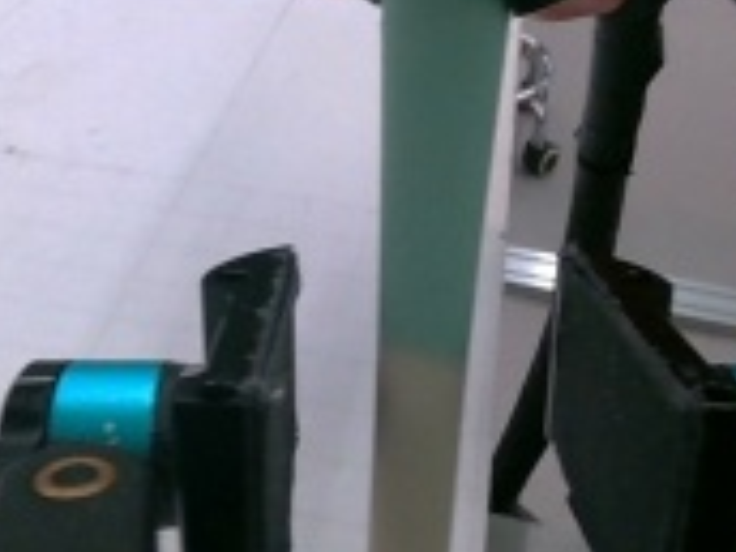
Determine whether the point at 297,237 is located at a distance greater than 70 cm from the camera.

No.

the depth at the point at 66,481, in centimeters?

The depth is 6.8 cm.

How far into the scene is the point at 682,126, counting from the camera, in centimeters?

173.8 cm.

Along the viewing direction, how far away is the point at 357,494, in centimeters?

Looks like 25.0 cm.

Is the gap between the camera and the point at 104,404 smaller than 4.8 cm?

No.

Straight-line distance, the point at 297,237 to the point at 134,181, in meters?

Around 0.069 m.

